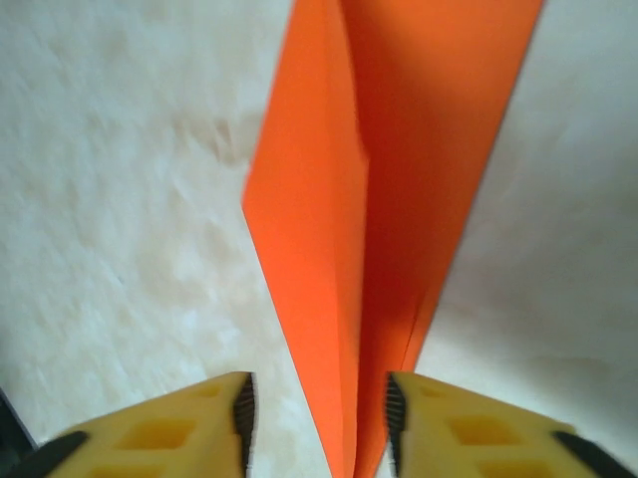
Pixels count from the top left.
Between the pointed paper at column 389, row 149 and the spot at column 174, row 51, the object deeper in the scene is the spot at column 174, row 51.
Between the spot at column 181, row 425 and the spot at column 350, row 161, the object deeper in the scene is the spot at column 350, row 161.
Between the spot at column 29, row 207 and the spot at column 247, row 290, the object deeper in the scene is the spot at column 29, row 207.
In camera coordinates, the spot at column 389, row 108 has a depth of 137 mm.
